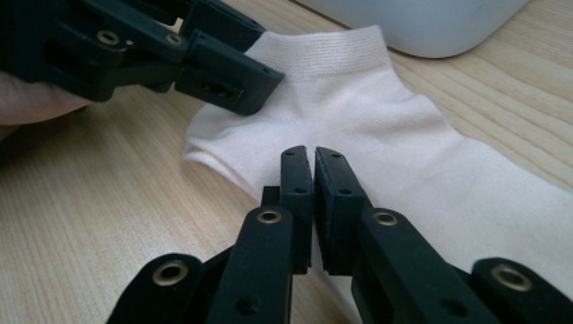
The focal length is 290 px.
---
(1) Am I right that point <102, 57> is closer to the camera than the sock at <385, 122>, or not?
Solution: yes
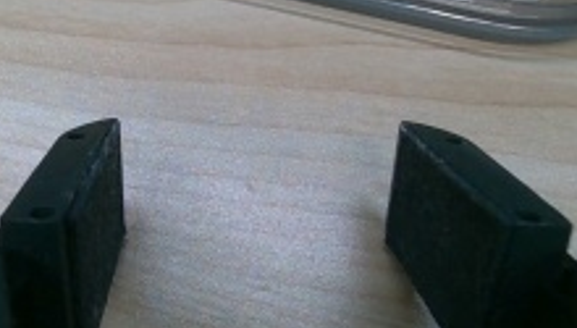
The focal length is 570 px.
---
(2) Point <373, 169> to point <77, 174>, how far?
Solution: 0.064 metres
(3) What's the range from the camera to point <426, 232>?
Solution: 0.086 metres
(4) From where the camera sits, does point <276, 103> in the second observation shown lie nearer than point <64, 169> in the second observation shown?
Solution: no
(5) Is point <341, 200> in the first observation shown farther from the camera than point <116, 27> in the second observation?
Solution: no
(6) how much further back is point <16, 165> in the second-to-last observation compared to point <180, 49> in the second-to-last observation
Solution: 0.052 metres
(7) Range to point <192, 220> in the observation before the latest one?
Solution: 0.115 metres
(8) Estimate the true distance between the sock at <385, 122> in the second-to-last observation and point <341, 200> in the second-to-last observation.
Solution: 0.048 metres
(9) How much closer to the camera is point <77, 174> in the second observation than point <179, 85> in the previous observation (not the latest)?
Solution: 0.037 metres
